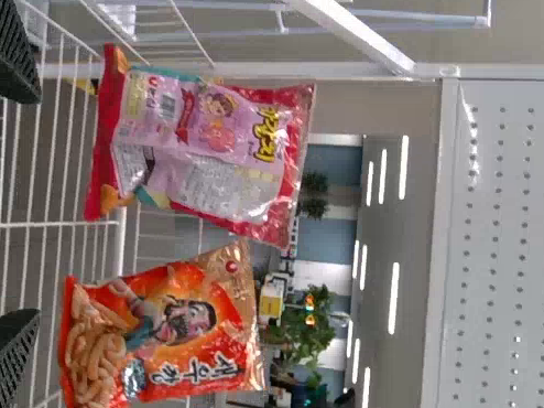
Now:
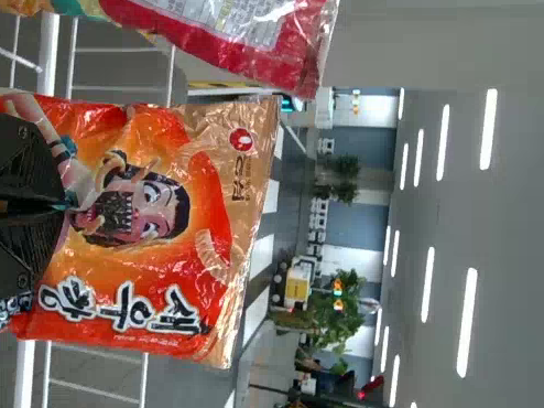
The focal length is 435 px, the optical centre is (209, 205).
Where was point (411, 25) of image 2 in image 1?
[363, 94]
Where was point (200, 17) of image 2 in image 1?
[225, 214]
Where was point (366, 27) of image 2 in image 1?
[326, 93]
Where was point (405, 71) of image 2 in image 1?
[361, 123]
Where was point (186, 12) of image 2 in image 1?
[218, 212]
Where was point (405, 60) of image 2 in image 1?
[361, 115]
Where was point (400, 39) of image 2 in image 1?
[355, 102]
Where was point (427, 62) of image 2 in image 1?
[379, 117]
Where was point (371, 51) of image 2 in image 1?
[331, 109]
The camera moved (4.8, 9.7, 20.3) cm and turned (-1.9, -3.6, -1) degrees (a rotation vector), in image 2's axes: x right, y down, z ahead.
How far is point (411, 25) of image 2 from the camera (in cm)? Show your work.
Match in image 1: (363, 94)
Lens distortion: small
With the camera's turn undone = (363, 94) rotated by (1.9, 3.6, 1) degrees = (398, 79)
Disparity in y = 79 - 25 = 54 px
Pixels from centre = 79 - 205 = -126 px
Depth = (focal length * move down - pixels from centre * move ahead) / disparity = (435 * 9.7 - (-126) * 20.3) / 54 = (4219.5 - (-2557.8)) / 54 = 6777.3 / 54 = 125.5 cm
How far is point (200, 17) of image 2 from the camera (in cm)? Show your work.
Match in image 1: (225, 214)
Lens distortion: small
With the camera's turn undone = (225, 214) rotated by (1.9, 3.6, 1) degrees = (252, 200)
Disparity in y = 200 - 17 = 183 px
Pixels from centre = 200 - 205 = -5 px
Depth = (focal length * move down - pixels from centre * move ahead) / disparity = (435 * 9.7 - (-5) * 20.3) / 183 = (4219.5 - (-101.5)) / 183 = 4321 / 183 = 23.6 cm
